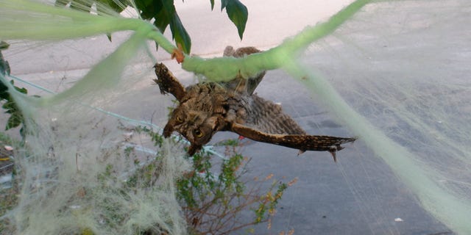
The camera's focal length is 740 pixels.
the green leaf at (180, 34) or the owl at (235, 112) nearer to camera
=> the owl
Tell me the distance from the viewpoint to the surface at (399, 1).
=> 73.2 centimeters
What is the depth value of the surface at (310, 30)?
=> 74.1 centimeters
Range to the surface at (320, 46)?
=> 75.5 centimeters
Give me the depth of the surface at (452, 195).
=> 80.2 centimeters
